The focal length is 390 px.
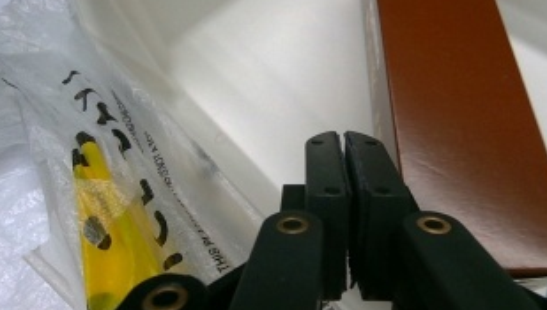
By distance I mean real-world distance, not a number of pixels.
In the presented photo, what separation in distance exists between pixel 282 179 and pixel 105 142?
3.01 inches

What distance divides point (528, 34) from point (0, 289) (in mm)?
290

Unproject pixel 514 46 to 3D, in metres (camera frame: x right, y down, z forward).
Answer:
(0.134, -0.060, 0.202)

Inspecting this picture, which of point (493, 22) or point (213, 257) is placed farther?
point (493, 22)

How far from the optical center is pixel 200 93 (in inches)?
8.26

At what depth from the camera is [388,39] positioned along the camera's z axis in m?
0.14

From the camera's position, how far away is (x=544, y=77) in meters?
0.19

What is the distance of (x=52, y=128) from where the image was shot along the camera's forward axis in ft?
0.50

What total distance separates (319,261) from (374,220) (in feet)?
0.07

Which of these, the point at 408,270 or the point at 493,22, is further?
the point at 493,22

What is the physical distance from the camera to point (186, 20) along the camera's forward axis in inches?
8.70

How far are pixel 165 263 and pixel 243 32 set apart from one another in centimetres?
15.0

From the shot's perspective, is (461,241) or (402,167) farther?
(402,167)

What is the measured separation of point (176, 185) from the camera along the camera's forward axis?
0.13m

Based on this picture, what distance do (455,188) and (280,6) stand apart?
6.53 inches

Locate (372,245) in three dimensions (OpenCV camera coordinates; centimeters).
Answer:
(2.1, 1.9, 7.8)

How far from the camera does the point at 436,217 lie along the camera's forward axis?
0.234 ft

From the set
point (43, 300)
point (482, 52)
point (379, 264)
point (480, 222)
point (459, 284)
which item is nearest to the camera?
point (459, 284)

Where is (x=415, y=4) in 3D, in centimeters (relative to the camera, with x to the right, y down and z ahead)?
(5.7, -6.1, 14.9)

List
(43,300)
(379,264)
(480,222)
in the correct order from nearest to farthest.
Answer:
(379,264), (480,222), (43,300)

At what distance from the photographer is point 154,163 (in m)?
0.14

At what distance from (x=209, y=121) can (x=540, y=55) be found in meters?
0.18

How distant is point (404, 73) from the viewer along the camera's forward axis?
13.4 centimetres
